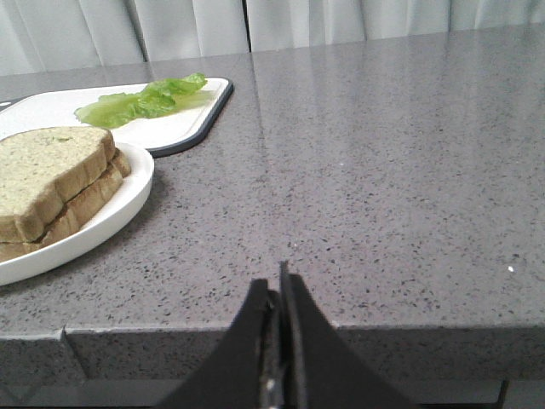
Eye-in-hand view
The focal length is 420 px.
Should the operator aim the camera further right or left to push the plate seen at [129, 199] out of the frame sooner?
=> right
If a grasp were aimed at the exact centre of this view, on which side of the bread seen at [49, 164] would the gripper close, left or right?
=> right
